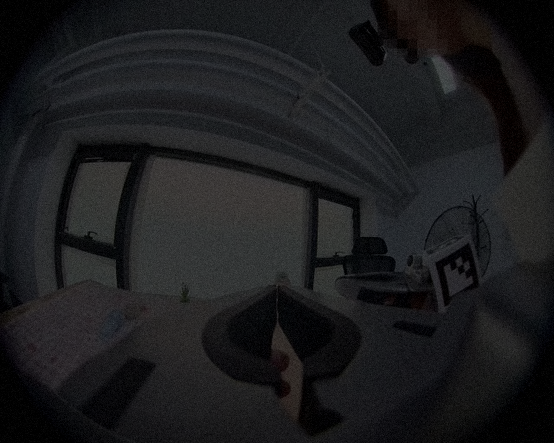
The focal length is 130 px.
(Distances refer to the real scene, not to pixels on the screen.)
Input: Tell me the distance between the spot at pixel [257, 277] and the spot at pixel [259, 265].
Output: 11.6 centimetres.
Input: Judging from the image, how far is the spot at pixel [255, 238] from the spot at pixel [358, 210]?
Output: 159.4 centimetres.
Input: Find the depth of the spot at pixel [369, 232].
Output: 160.6 centimetres.
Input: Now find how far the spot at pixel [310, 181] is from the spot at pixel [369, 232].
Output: 112.7 centimetres.
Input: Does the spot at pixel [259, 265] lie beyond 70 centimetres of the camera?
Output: Yes.
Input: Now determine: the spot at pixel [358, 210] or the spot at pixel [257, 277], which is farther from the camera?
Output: The spot at pixel [358, 210].
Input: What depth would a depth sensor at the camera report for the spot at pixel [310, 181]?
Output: 141.8 centimetres.
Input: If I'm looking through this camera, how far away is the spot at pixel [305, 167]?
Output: 113.8 centimetres.
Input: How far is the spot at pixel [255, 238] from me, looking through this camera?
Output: 116.3 centimetres.
